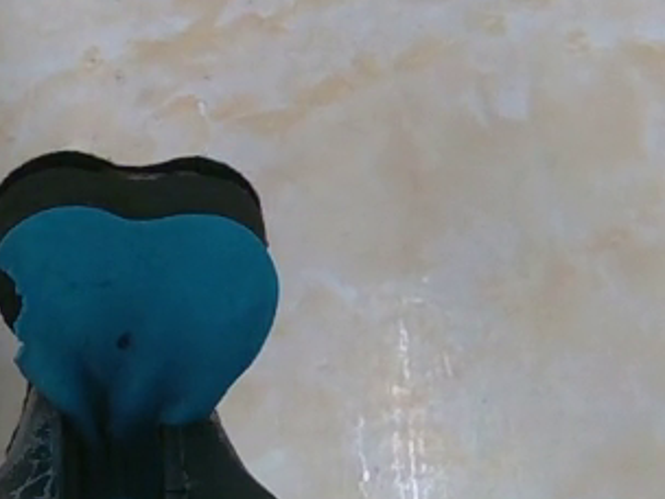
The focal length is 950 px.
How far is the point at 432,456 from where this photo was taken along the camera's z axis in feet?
1.06

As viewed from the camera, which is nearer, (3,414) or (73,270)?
(73,270)

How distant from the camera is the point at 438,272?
329mm

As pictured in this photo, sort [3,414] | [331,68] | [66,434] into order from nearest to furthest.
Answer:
1. [66,434]
2. [3,414]
3. [331,68]

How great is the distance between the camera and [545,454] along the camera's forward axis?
0.33 m

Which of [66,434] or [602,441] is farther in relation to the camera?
[602,441]

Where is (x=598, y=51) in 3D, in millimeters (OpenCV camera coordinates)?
(88, -67, 343)

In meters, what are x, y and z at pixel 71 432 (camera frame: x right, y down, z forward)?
(-0.034, 0.024, 0.118)

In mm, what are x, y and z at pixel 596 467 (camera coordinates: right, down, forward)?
(85, 73, 331)

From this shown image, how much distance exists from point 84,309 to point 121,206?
0.01 meters

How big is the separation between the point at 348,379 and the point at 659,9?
0.17 meters

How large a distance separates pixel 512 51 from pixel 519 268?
0.07 meters

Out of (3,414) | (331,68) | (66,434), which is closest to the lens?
(66,434)

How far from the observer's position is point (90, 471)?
102 mm

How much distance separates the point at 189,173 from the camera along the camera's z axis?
0.423 ft

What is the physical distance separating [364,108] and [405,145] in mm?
19

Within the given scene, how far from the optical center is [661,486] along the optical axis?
33.3 centimetres

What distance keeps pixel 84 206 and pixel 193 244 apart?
1.5 centimetres

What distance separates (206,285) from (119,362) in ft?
0.05

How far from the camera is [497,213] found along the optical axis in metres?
0.33

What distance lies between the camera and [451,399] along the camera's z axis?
326mm

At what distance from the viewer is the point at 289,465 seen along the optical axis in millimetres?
316
